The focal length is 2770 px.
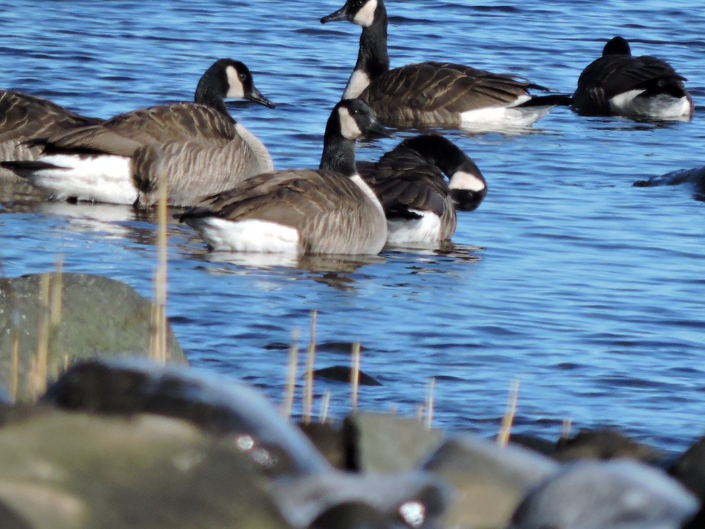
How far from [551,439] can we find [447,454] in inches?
198

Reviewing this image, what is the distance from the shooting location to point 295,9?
157 ft

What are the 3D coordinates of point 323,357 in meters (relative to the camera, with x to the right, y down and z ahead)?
(-0.16, 0.50, 15.09)

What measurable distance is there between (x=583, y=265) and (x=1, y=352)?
31.9 feet

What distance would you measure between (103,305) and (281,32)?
3232 centimetres

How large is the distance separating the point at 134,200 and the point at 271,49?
17.1 metres

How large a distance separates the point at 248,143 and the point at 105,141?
2034mm

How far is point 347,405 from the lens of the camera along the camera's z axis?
43.3ft

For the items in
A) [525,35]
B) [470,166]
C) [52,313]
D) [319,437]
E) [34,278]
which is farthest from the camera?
[525,35]

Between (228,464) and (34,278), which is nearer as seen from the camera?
(228,464)

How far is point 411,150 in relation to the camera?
82.7ft

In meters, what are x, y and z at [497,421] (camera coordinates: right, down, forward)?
(0.69, 0.74, 13.08)

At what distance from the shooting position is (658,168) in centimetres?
2864

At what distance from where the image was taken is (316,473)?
702 cm

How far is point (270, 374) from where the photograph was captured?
14266 millimetres

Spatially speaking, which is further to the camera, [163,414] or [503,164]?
[503,164]

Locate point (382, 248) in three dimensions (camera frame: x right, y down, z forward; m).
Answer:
(0.23, -0.13, 21.69)

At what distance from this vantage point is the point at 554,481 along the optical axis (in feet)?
22.7

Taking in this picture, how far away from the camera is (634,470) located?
717 cm

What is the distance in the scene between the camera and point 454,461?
7539mm

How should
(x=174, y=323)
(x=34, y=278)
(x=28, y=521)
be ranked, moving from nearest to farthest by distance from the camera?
1. (x=28, y=521)
2. (x=34, y=278)
3. (x=174, y=323)

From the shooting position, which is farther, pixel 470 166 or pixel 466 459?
pixel 470 166

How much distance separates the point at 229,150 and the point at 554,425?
37.8ft
